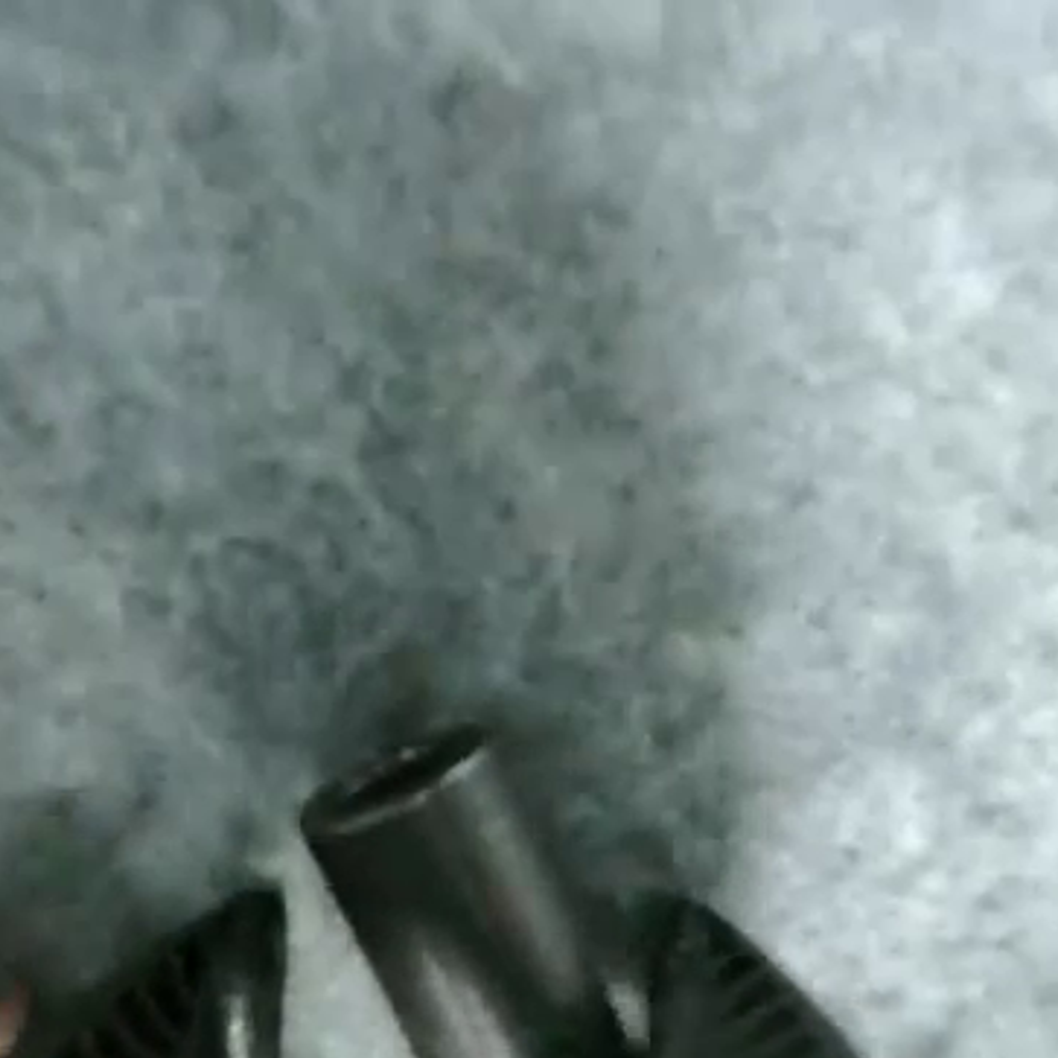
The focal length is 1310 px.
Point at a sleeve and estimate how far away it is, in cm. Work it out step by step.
Location: (467, 948)
Edges: (392, 1002), (580, 909)
Span in pixels = √((580 − 392)² + (1002 − 909)²) = 210 px
True span ≈ 1.9 cm
Distance from the camera = focal length × true span ÷ span in pixels = 1310 × 1.9 ÷ 210 = 11.9 cm
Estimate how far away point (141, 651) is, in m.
0.124
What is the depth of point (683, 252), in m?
0.119
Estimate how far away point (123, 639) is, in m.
0.124
